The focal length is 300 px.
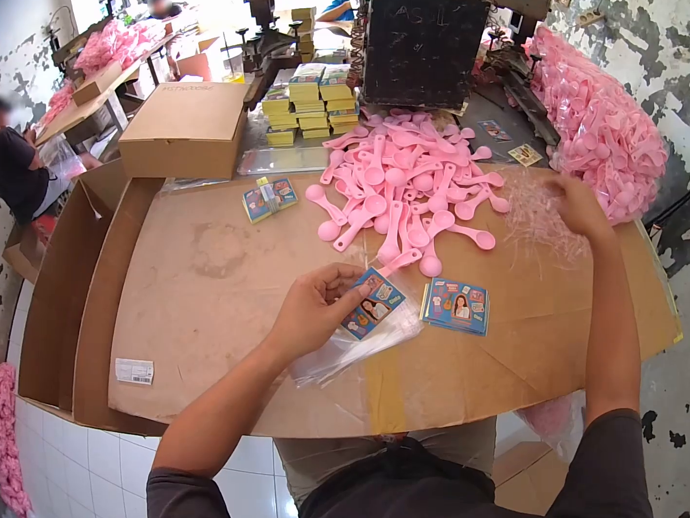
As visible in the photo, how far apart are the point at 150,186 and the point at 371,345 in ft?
1.954

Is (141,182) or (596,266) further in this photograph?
(141,182)

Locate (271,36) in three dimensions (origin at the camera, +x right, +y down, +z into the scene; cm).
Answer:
(-20.6, -56.8, 59.6)

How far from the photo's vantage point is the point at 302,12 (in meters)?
0.664

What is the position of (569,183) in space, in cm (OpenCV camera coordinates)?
(35.4, -12.2, 36.7)

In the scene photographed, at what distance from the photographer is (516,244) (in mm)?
463

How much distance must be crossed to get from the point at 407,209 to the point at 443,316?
7.15 inches

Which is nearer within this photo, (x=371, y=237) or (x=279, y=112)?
(x=371, y=237)

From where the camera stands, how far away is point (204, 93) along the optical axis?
0.553 meters

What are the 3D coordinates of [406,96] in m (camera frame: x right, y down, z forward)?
(0.110, -0.309, 0.499)

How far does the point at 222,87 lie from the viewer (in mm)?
578

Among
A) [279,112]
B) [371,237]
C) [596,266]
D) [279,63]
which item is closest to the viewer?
[596,266]

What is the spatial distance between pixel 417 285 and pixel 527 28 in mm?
762

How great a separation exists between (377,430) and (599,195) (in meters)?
0.599

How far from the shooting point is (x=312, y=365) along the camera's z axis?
40.0 centimetres

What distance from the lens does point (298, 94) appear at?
1.727 feet

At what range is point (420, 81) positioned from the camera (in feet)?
1.548

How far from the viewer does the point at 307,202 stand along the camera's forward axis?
1.717 ft

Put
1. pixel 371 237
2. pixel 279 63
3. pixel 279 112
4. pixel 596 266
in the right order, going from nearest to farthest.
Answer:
pixel 596 266
pixel 371 237
pixel 279 112
pixel 279 63

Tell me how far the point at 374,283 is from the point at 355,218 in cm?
15.3

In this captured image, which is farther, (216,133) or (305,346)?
(216,133)

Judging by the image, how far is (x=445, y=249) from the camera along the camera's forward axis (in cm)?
46.3

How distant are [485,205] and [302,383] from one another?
43.4 centimetres
